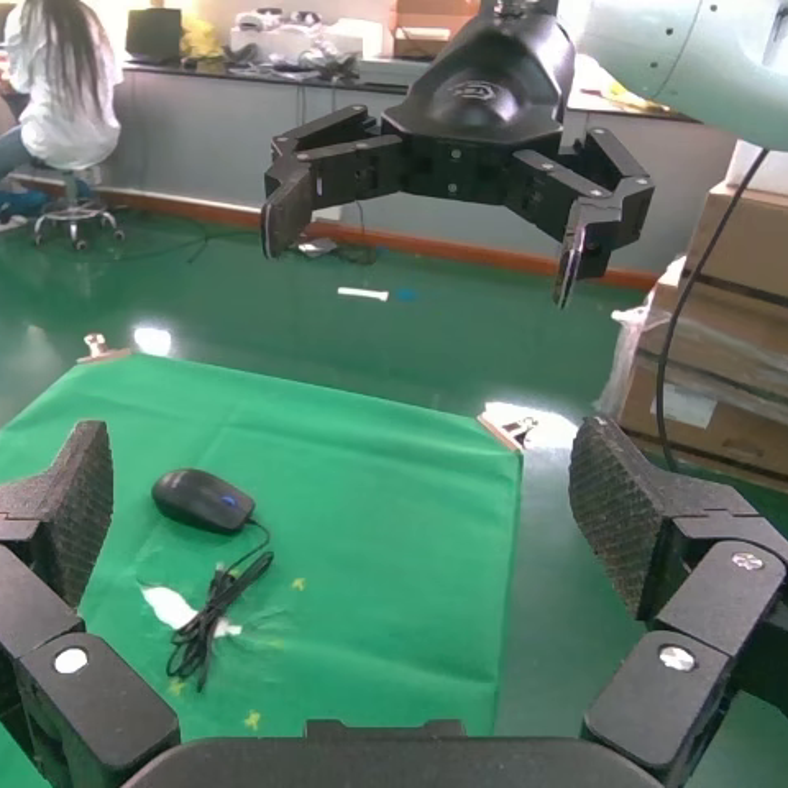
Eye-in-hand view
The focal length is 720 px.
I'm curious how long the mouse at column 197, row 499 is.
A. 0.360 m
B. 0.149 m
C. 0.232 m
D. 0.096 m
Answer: D.
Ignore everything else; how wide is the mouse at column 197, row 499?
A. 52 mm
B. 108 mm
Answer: A.
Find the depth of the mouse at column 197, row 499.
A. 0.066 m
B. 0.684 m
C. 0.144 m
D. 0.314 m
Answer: B.
